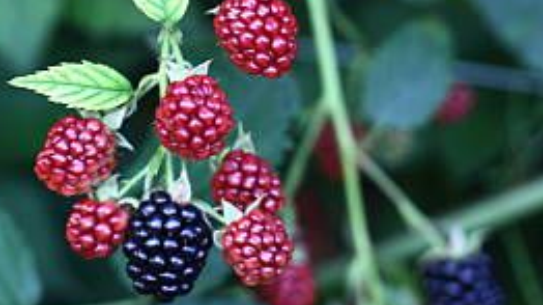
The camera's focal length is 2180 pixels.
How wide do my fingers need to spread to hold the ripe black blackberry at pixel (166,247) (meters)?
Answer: About 0.017 meters across.
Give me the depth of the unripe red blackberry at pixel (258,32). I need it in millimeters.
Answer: 423 millimeters from the camera.
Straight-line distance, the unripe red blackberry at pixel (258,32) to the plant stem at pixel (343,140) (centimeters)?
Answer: Estimated: 10.7 centimeters.
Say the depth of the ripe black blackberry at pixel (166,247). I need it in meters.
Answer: It's 0.424 meters away.
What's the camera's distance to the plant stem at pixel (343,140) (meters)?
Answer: 0.522 meters from the camera.
